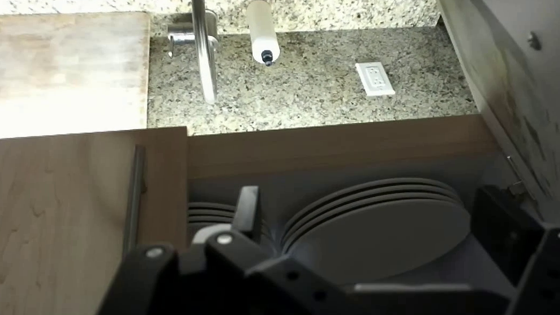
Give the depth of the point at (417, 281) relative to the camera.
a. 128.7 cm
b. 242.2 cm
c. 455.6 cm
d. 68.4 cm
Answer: d. 68.4 cm
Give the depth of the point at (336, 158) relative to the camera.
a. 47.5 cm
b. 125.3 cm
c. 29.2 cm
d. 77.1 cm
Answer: a. 47.5 cm
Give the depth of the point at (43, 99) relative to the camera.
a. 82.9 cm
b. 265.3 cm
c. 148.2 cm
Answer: a. 82.9 cm
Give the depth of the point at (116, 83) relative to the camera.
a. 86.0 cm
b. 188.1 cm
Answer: a. 86.0 cm
